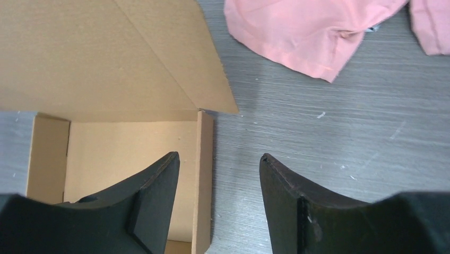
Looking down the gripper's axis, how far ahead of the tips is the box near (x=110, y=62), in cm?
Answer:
8.3 cm
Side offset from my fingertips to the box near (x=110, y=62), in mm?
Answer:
90 mm left
